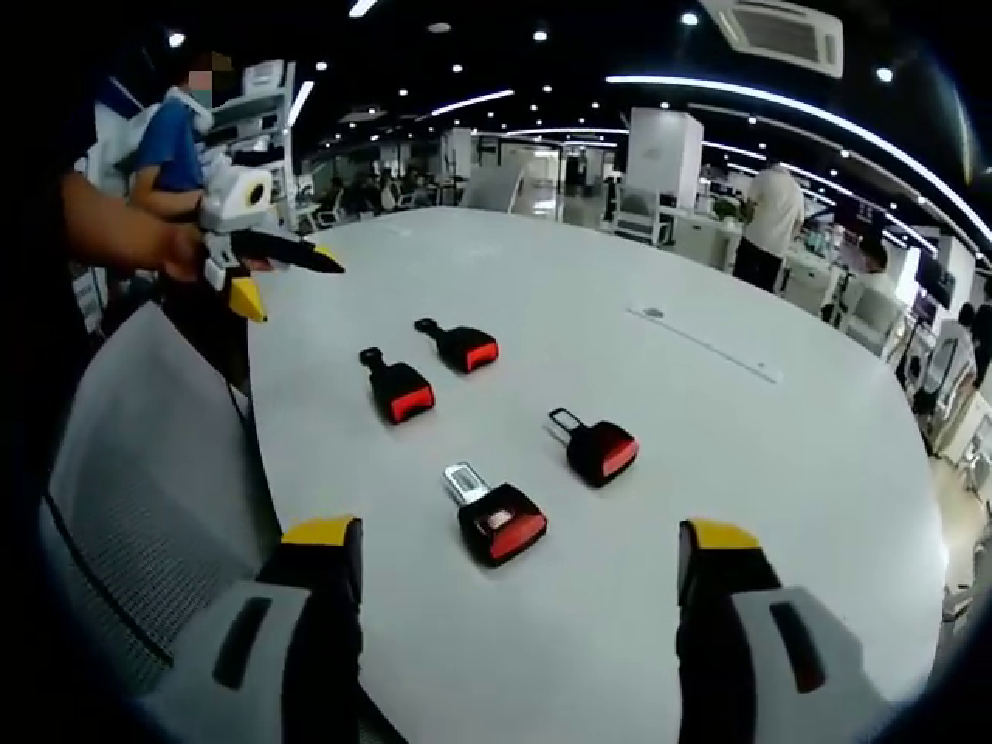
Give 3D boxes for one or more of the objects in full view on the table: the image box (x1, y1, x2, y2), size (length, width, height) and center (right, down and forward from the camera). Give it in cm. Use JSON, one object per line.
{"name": "black seat belt buckle", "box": [443, 462, 547, 567], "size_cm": [9.5, 5.0, 2.6], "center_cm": [-1.2, 9.5, 22.2]}
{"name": "black seat belt buckle", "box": [549, 408, 639, 488], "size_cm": [8.7, 4.7, 2.8], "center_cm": [7.7, 6.0, 27.1]}

